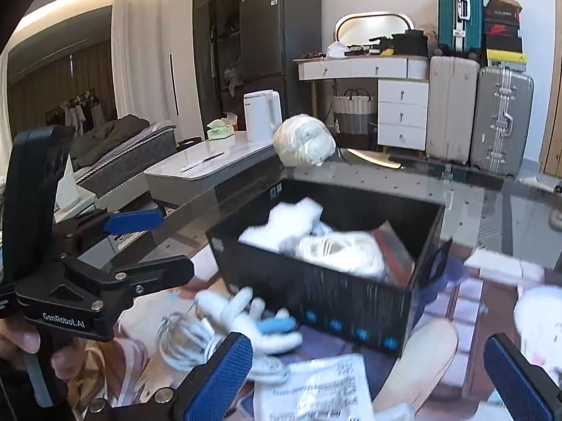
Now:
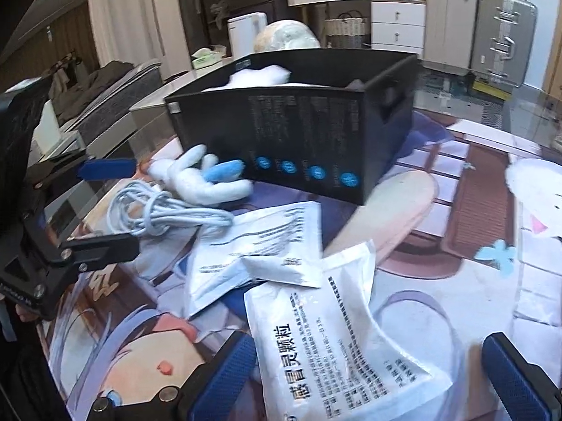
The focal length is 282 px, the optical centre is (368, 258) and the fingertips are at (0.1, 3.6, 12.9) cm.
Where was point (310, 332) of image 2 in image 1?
out of view
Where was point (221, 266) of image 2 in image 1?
[290, 417]
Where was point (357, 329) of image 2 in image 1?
out of view
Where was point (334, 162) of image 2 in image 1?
[379, 330]
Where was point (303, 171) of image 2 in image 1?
[349, 329]
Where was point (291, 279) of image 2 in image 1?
out of view
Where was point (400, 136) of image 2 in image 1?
[429, 289]
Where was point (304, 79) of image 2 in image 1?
[336, 218]
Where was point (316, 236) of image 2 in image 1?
[366, 393]
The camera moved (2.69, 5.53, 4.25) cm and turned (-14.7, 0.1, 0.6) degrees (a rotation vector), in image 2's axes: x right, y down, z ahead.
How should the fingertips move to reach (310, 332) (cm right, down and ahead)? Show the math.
Match in image 1: out of view, so can't triangulate
Depth ≈ 11.5 cm
Right of the camera ≈ -2.5 cm
Down from the camera ≈ 3.2 cm
Offset = (right, down, depth) - fingertips = (-2.5, 3.2, 11.5) - (0.1, 3.6, 12.9) = (-2.6, -0.4, -1.4) cm
If I closed now, would that point be between the fingertips? maybe
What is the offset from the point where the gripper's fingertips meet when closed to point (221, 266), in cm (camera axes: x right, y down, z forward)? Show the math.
Match in image 1: (290, 417)
Lens distortion: large, but it mostly cancels out here
Without the rotation = (290, 417) rotated by (14.7, -0.1, -0.6) degrees = (298, 333)
Shift in x = 298 - 221 = 77 px
Pixels from centre = 298 - 368 = -70 px
Depth = (focal length · move right - pixels from centre · move ahead) / shift = (282 · 2.69 - (-70) · 4.25) / 77 = (758.58 - (-297.5)) / 77 = 1056.08 / 77 = 13.7 cm
Right of the camera ≈ -7.9 cm
Down from the camera ≈ 0.5 cm
Offset = (right, down, depth) - fingertips = (-7.9, 0.5, 13.7) - (0.1, 3.6, 12.9) = (-8.0, -3.1, 0.8) cm
If I closed now, would that point be between the fingertips? no
